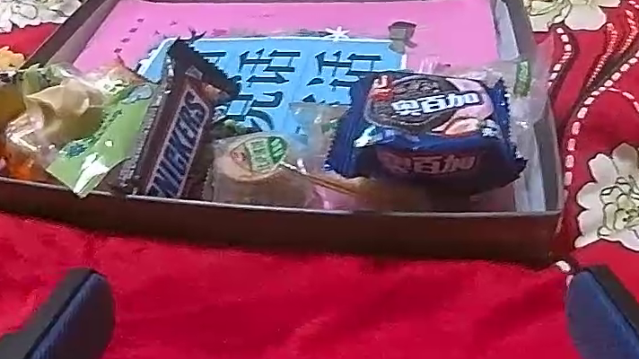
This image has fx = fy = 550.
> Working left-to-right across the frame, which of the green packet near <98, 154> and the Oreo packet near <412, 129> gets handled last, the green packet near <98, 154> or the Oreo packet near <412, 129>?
the Oreo packet
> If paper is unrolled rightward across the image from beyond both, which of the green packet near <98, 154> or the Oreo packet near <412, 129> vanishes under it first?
the green packet
